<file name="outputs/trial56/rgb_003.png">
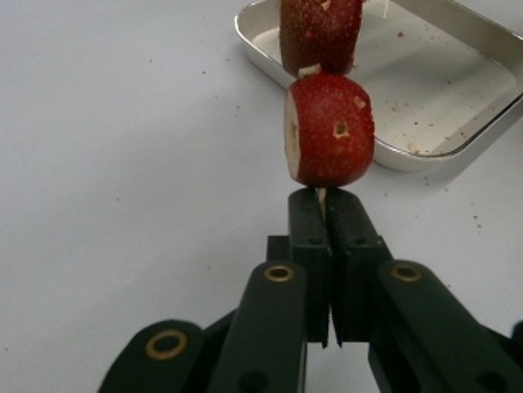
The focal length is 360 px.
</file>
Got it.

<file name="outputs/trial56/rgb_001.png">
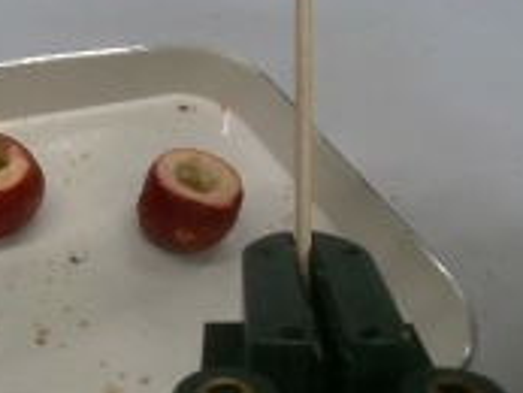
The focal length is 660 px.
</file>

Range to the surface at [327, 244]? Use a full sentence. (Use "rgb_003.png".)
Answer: Looking through the camera, the surface at [327, 244] is about 0.077 meters away.
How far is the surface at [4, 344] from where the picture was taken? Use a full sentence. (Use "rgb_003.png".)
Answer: In camera coordinates, the surface at [4, 344] has a depth of 0.121 meters.
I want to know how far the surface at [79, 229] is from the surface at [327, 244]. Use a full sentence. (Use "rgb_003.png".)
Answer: The surface at [79, 229] and the surface at [327, 244] are 0.111 meters apart.
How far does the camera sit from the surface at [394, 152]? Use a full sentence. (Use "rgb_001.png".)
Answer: The z-distance from the camera to the surface at [394, 152] is 0.279 meters.
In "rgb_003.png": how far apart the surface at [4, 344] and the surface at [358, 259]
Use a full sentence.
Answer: The 3D distance between the surface at [4, 344] and the surface at [358, 259] comes to 0.120 meters.
